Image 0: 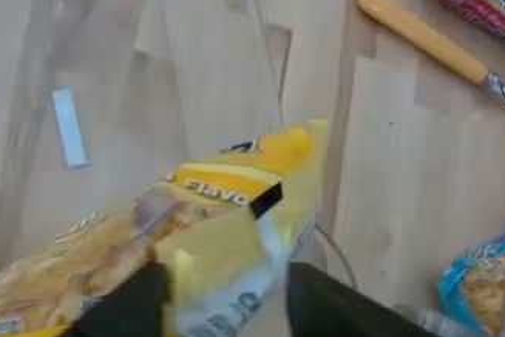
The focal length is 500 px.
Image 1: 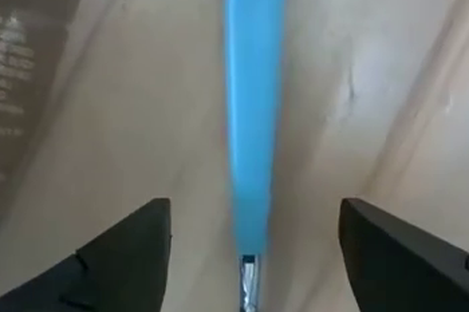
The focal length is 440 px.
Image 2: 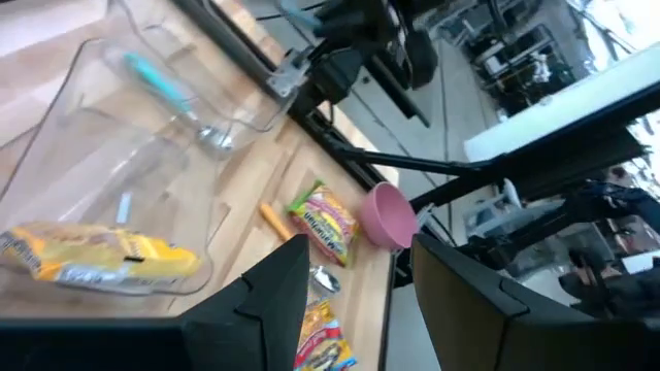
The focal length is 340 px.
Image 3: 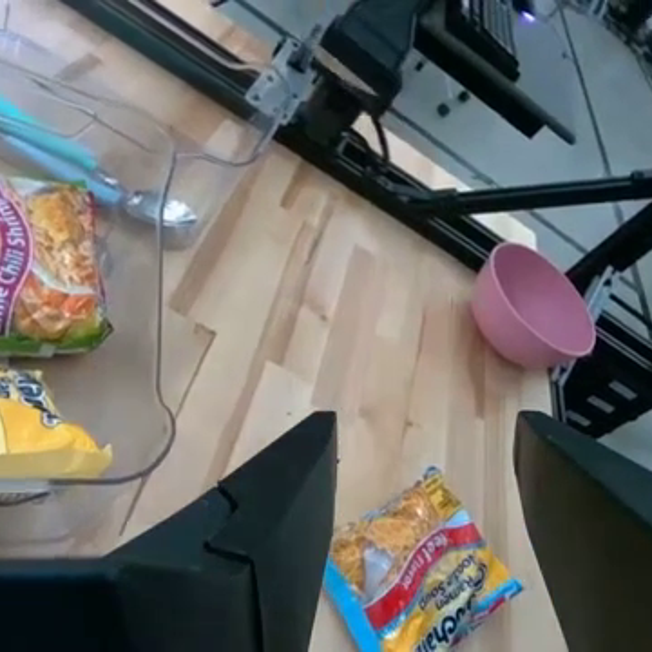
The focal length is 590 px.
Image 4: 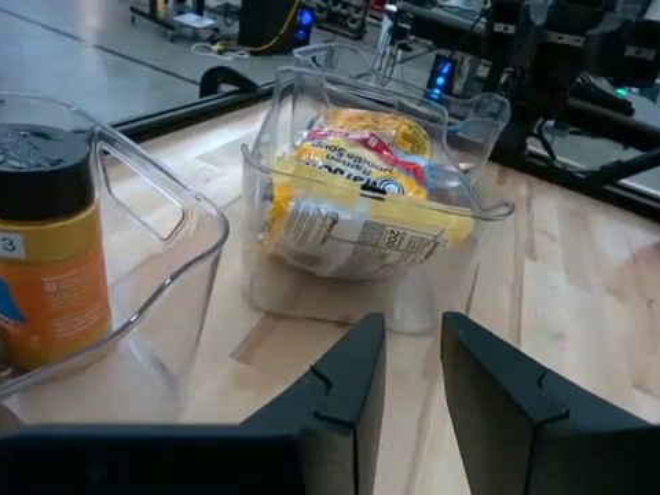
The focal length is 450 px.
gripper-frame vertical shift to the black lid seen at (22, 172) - 1 inch up
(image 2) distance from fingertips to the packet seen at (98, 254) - 9 inches
